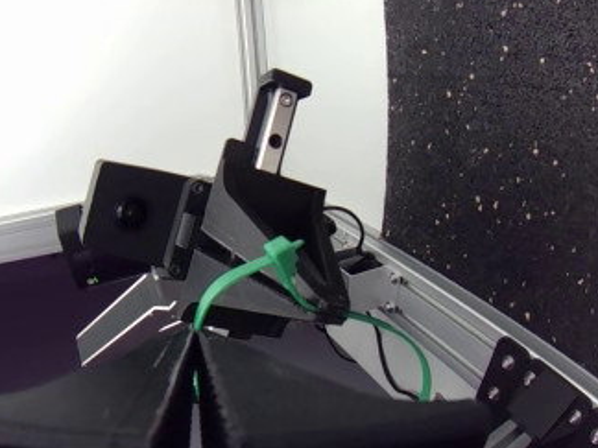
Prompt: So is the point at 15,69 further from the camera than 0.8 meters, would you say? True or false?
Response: False.

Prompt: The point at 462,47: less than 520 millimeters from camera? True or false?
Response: True.

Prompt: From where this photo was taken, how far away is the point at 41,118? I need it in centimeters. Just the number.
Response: 61.2

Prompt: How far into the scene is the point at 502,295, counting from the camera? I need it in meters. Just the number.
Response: 0.379

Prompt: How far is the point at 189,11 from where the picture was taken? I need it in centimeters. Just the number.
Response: 67.9

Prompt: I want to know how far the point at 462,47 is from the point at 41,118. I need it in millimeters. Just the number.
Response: 653

